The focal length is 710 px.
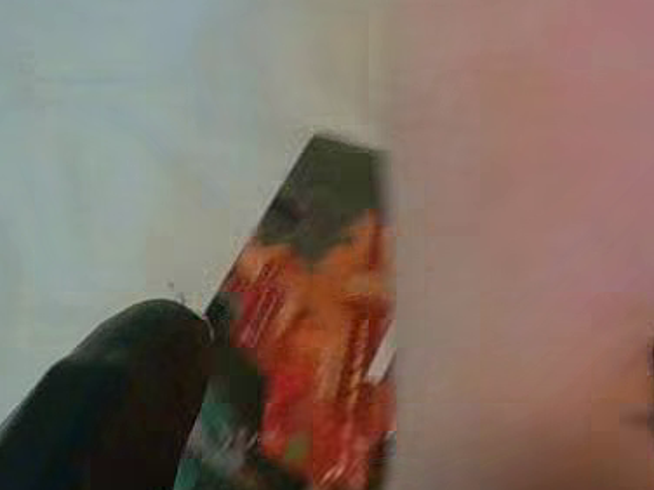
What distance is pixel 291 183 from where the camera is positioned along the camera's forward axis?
0.247 m

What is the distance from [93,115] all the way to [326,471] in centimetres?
16.1

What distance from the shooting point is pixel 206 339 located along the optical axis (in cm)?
10.7

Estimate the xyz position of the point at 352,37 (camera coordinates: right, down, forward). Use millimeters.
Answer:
(10, -81, 280)

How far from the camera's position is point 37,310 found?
233 millimetres

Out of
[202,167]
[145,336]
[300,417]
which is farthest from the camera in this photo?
[202,167]

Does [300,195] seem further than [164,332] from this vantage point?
Yes

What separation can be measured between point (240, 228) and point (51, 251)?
0.210 ft

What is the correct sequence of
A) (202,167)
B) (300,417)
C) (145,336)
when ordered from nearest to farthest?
(145,336)
(300,417)
(202,167)

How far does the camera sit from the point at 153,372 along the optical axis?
84 mm

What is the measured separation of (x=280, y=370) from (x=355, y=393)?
24 millimetres

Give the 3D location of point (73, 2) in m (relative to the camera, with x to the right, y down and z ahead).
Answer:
(-0.105, -0.101, 0.305)

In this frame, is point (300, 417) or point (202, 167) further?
point (202, 167)

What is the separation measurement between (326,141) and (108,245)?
0.082 metres

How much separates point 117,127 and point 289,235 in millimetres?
83

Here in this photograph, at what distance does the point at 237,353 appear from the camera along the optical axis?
0.712 ft

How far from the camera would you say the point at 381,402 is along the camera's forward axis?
0.661 feet

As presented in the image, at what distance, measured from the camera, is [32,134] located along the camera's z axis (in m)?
0.271

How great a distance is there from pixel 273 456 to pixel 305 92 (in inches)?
5.31

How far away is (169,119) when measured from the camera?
0.879ft

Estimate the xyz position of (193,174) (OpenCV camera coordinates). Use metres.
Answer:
(-0.046, -0.024, 0.254)

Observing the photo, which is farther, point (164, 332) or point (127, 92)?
point (127, 92)

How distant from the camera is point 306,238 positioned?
233mm
